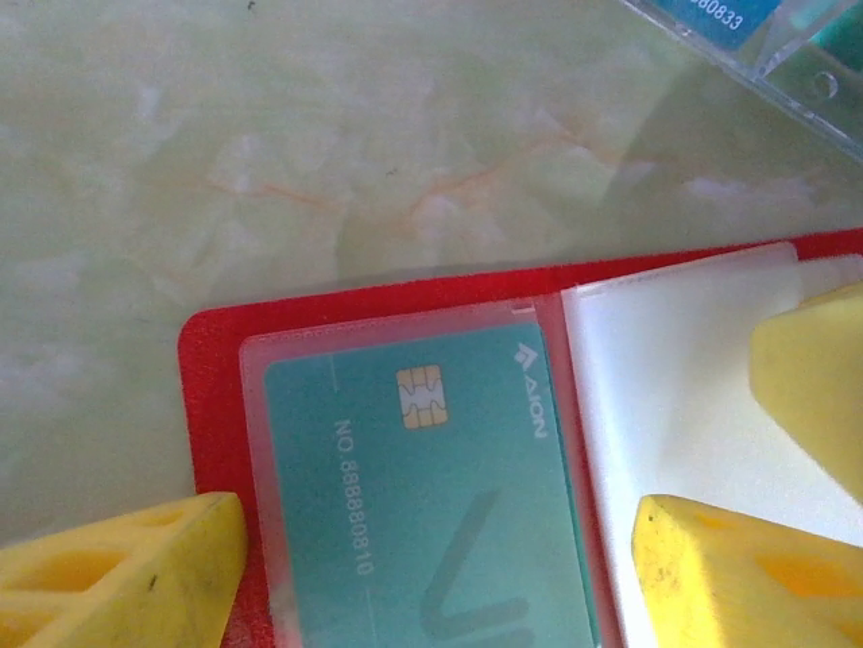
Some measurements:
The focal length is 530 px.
What two moves in the plane at right angles to the fingers would put the TCP in line with the teal credit card at (432, 498)? I need it in centimetres.
Answer: Left 0.1cm, down 0.4cm
What's the range from the camera to the teal credit card at (432, 498)?
[A] 16.4cm
[B] 27.2cm
[C] 9.8cm
[D] 45.2cm
Answer: [C]
